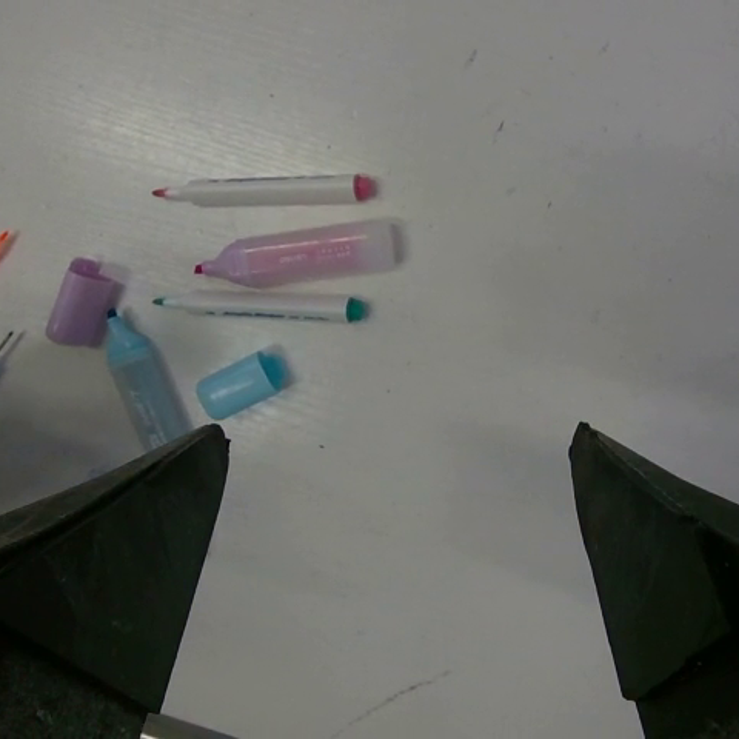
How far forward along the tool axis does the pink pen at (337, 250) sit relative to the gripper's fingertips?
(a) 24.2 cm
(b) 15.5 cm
b
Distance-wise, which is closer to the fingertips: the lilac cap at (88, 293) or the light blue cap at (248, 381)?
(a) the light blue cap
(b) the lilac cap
a
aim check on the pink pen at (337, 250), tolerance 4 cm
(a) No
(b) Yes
a
